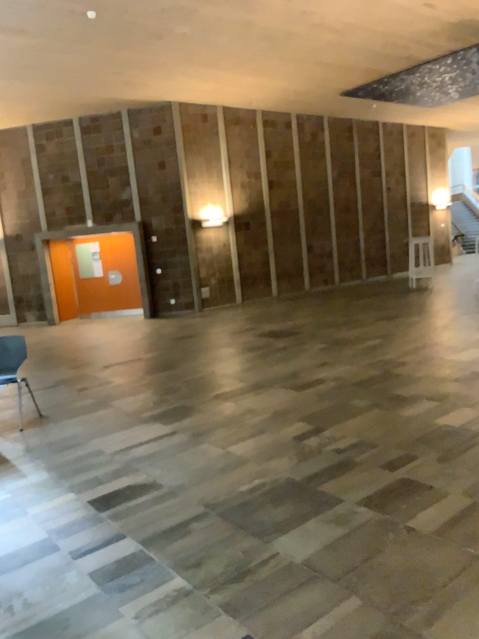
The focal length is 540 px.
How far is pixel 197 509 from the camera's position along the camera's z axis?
3.04 meters

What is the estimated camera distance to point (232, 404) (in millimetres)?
4922

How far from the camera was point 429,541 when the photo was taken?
253 centimetres

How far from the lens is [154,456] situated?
3.87 metres

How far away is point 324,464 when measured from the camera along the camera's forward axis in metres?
3.48

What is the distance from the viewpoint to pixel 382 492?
3039 mm

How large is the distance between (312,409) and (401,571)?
2.29 meters

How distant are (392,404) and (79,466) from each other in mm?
2541

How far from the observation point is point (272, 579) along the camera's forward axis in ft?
7.73

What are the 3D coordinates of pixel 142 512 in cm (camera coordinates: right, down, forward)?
(-56, 111, 307)

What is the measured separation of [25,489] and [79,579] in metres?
1.25

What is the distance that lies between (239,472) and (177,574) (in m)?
1.09

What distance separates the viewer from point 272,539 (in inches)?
105

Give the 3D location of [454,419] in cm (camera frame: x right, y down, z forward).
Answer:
(160, 76, 402)

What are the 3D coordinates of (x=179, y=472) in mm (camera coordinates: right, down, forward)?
(-406, 1029, 3574)

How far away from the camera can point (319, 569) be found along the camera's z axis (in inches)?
94.3
